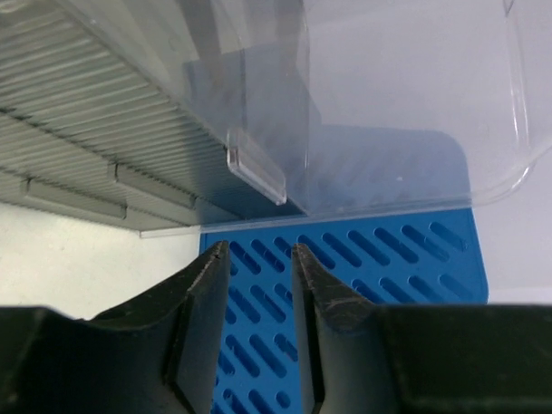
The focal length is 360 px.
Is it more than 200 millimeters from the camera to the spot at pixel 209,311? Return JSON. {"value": false}
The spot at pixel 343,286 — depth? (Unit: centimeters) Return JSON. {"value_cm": 9.5}
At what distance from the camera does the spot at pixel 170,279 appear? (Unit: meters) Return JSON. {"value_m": 0.100}
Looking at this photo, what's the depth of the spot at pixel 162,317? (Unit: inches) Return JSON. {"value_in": 2.8}
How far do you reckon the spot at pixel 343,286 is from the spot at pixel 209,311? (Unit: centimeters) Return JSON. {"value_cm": 3.9}
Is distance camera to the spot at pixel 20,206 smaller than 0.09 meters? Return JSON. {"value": false}
